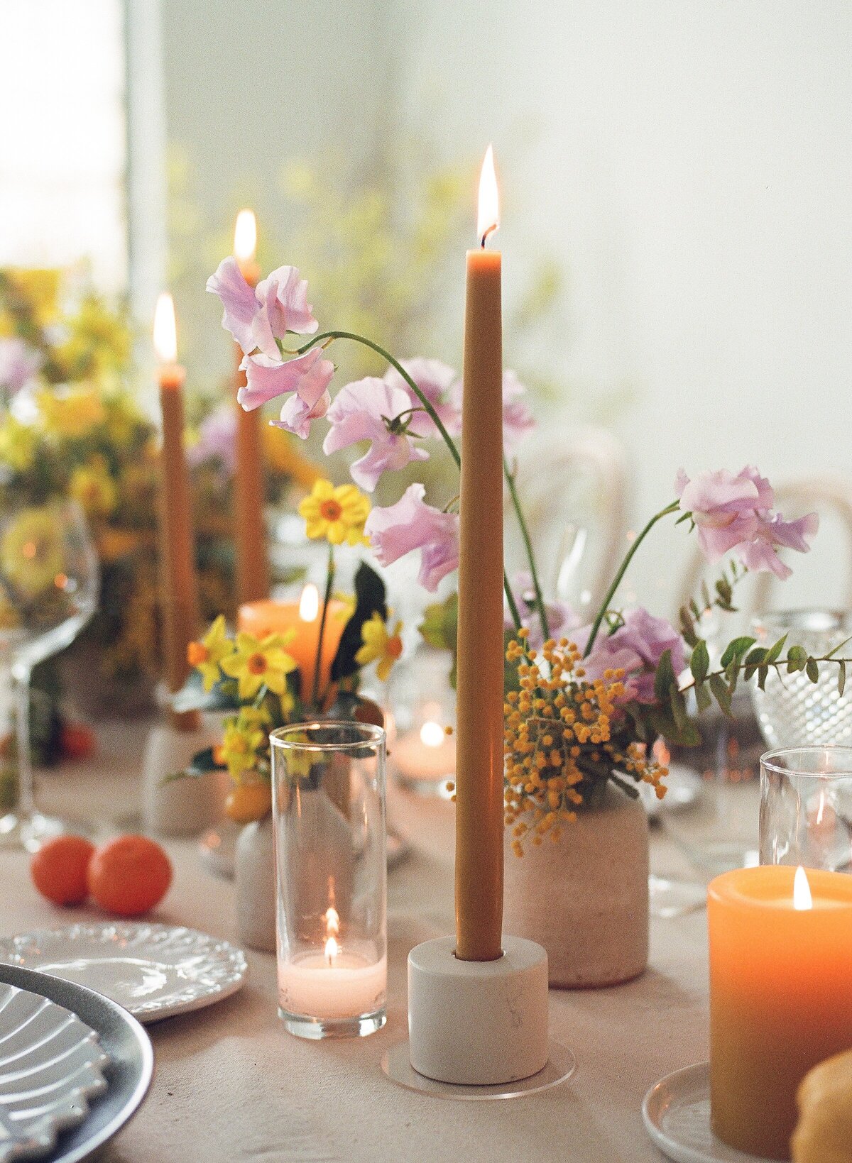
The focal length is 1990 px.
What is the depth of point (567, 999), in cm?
87.9
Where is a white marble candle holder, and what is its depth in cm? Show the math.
Position in the image: (477, 1013)
Edge pixels: (409, 1004), (546, 1024)
Size in the image = √((546 - 409)² + (1024 - 1004)²) = 138 px
Real size ≈ 5.4 cm
Depth = focal length × real size / size in the image = 1990 × 5.4 / 138 = 77.9 cm
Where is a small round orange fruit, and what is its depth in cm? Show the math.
Position in the image: (129, 875)
Edge pixels: (91, 893), (167, 857)
Size in the image = √((167 - 91)² + (893 - 857)²) = 84 px
Real size ≈ 4.3 cm
Depth = focal length × real size / size in the image = 1990 × 4.3 / 84 = 101.9 cm
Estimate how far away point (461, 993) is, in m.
0.774
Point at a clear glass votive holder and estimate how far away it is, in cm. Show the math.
Position in the image: (331, 875)
Edge pixels: (329, 722), (333, 1037)
Size in the image = √((333 - 329)² + (1037 - 722)²) = 315 px
Real size ≈ 13.2 cm
Depth = focal length × real size / size in the image = 1990 × 13.2 / 315 = 83.4 cm
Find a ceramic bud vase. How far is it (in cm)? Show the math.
Position in the image: (584, 895)
Edge pixels: (571, 988), (608, 785)
Size in the image = √((608 - 571)² + (988 - 785)²) = 206 px
Real size ≈ 9.2 cm
Depth = focal length × real size / size in the image = 1990 × 9.2 / 206 = 88.9 cm
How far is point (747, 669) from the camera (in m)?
0.837
